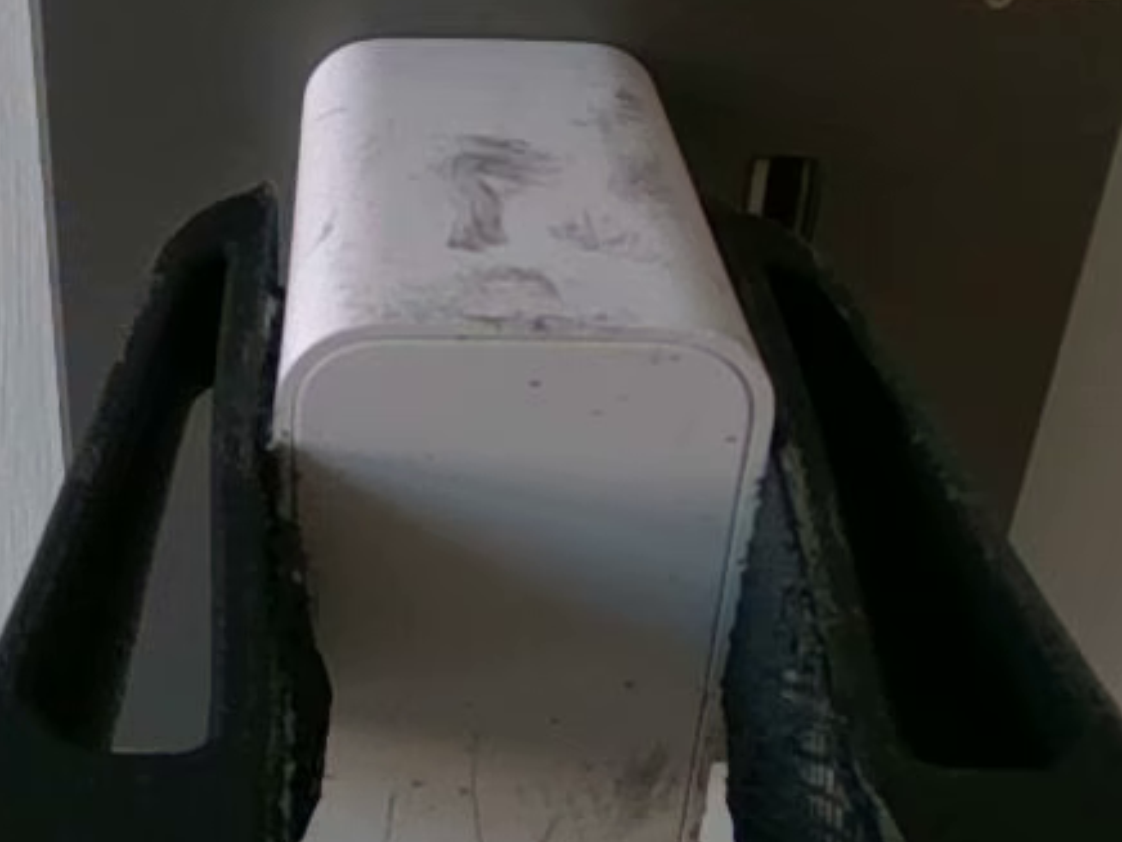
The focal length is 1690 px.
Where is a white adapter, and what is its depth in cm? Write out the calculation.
Position in the image: (518, 408)
Edges: (294, 518), (752, 518)
Apparent size = 752 − 294 = 458 px
True size ≈ 2.7 cm
Distance = focal length × true size / apparent size = 1690 × 2.7 / 458 = 10.0 cm
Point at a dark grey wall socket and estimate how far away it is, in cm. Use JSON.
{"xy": [909, 57], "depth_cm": 13.4}
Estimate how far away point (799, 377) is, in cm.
10.4
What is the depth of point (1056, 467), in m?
0.161
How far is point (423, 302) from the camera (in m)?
0.096
